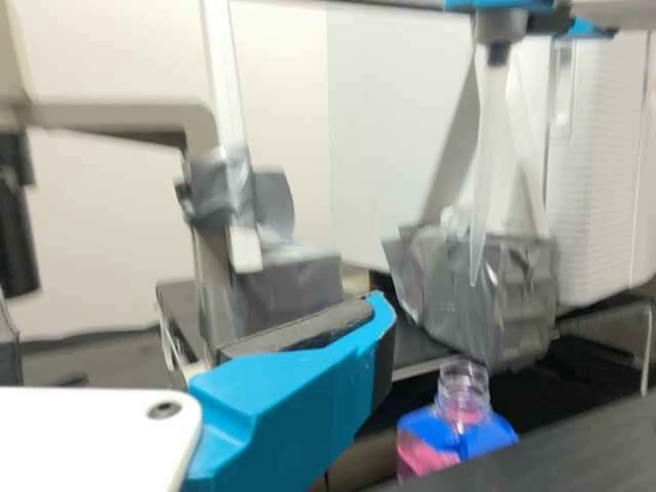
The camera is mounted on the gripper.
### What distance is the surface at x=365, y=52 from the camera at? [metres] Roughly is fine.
0.64 m or so.

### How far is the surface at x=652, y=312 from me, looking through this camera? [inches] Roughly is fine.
The camera is 24 in from the surface at x=652, y=312.

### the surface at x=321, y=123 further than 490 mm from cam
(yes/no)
yes

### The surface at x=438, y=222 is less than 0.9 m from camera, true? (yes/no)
yes

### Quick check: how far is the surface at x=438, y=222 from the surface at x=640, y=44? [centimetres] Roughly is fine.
It's about 28 cm.

